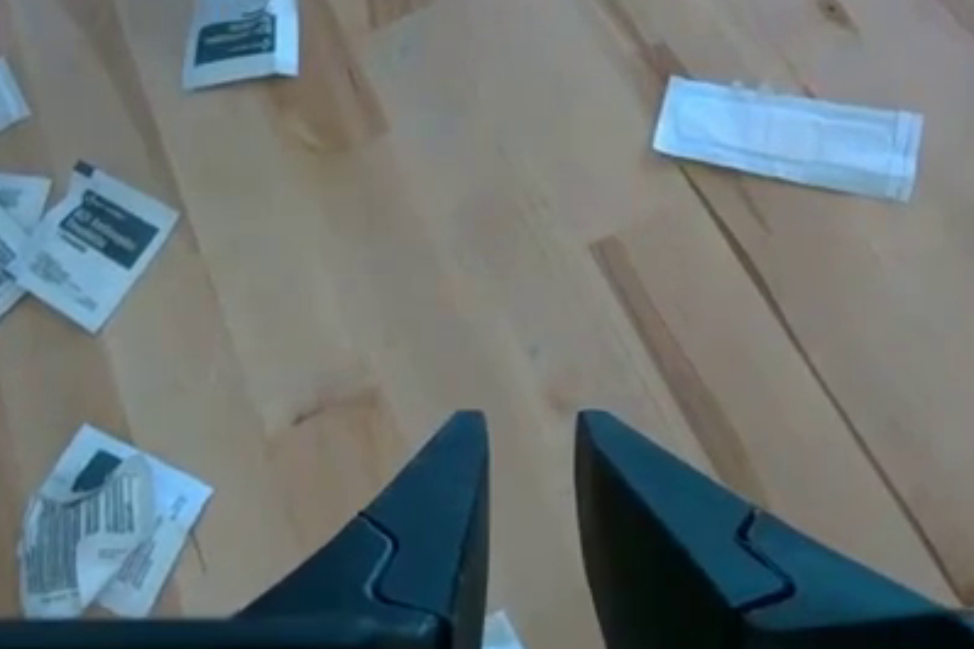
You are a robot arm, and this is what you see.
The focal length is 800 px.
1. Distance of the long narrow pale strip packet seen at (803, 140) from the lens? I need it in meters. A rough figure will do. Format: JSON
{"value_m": 0.29}
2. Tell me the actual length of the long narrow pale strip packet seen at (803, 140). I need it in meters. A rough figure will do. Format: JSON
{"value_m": 0.09}
